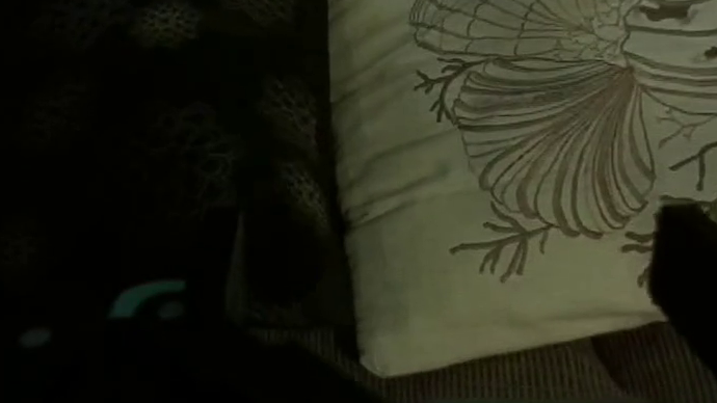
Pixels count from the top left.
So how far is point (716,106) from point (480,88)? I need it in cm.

15.8

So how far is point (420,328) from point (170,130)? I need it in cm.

20.5

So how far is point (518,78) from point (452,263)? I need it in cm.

15.3

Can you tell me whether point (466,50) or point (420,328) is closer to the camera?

point (420,328)

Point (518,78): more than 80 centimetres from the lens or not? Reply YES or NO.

NO.

